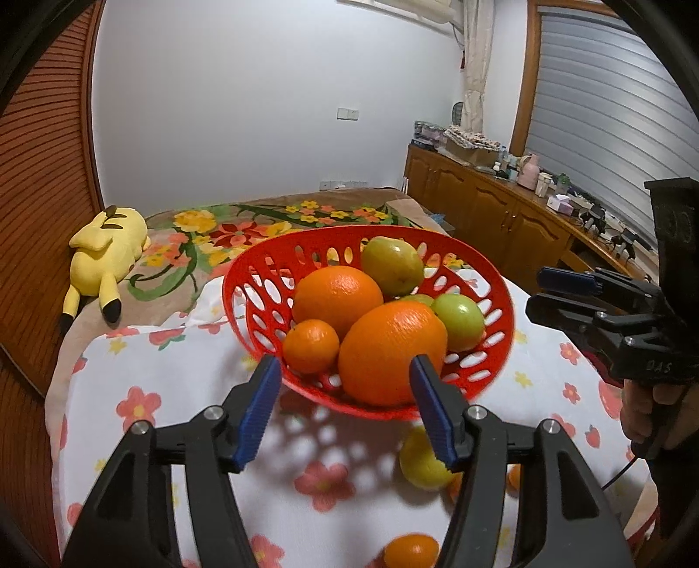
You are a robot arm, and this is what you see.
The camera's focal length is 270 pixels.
The distance from the camera to the yellow-green fruit at pixel (x=417, y=463) is 6 in.
From the look of it, the flowered worktop at pixel (x=144, y=376) is 8 in from the camera.
The camera sees the red basket at pixel (x=498, y=350) at a depth of 7 in.
Comparing how far the point at (x=503, y=161) and the point at (x=422, y=466) are from the camera, the farther is the point at (x=503, y=161).
Looking at the point at (x=210, y=145) and the point at (x=502, y=292), the camera sits closer to the point at (x=502, y=292).
From the lens, the point at (x=503, y=111) is about 57 in away.
